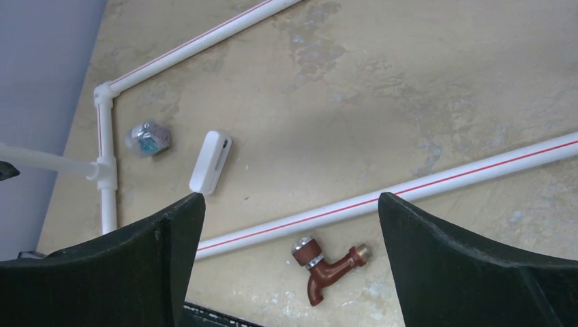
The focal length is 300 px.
> Depth of the surface at (423,215) from the viewer? Round it. Reply in plain English.
The range from the camera to the surface at (423,215) is 4 inches.
> How far apart, point to point, are the surface at (431,117) and the surface at (260,57)? Round it. Reply in plain English.
The Euclidean distance from the surface at (431,117) to the surface at (260,57) measures 12 inches.
> Is it the surface at (426,65) or the surface at (70,289) that's closer to the camera? Reply in plain English.
The surface at (426,65) and the surface at (70,289) differ in depth, and the closer of them is the surface at (70,289).
> How far does the surface at (118,236) lie from the point of view of this shot? Round it. Reply in plain English.
The camera's distance to the surface at (118,236) comes out to 4 inches.
> Depth estimate for the surface at (461,97), please. Round it. Reply in plain English.
The depth of the surface at (461,97) is 16 inches.
